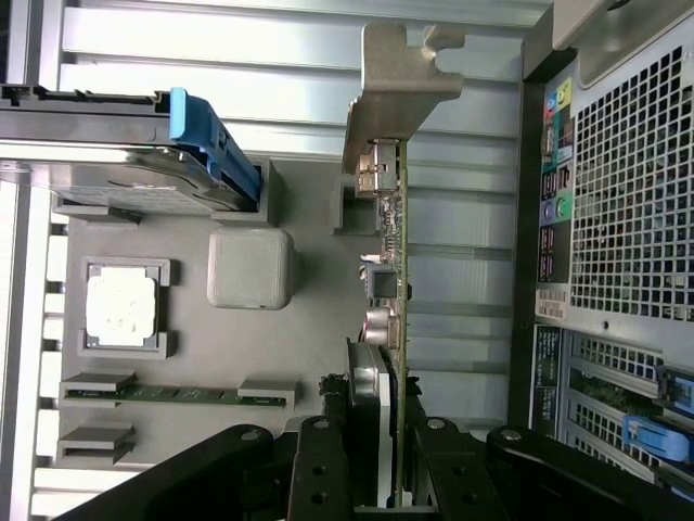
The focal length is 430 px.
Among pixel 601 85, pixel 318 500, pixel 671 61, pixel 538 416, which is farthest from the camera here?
pixel 538 416

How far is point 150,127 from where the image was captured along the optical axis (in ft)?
0.461

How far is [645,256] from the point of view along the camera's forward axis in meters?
0.185

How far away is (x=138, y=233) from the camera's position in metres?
0.287

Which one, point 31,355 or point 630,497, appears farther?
point 31,355

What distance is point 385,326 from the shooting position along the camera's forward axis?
153 mm

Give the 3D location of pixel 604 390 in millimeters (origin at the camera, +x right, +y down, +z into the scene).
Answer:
(142, 68, 232)

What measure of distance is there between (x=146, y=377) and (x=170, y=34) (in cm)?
23.8

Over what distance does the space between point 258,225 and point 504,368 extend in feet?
0.636

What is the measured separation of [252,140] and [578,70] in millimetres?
209

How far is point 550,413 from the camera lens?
0.280 meters

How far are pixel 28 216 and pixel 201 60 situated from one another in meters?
0.162

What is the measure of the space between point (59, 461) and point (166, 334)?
0.329ft

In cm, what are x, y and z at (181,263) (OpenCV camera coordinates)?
(-11.1, -0.2, 28.7)

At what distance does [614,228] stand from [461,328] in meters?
0.119

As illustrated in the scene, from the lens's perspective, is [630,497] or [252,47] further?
[252,47]

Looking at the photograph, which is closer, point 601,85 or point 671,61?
point 671,61

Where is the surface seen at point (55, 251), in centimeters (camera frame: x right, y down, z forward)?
(-20.1, -1.0, 29.3)

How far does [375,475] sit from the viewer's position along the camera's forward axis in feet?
0.404

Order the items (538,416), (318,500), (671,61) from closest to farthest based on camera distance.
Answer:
(318,500)
(671,61)
(538,416)

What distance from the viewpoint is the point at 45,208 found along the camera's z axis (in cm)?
29.3

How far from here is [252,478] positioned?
9.7 cm

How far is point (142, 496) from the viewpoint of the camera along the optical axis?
0.079m
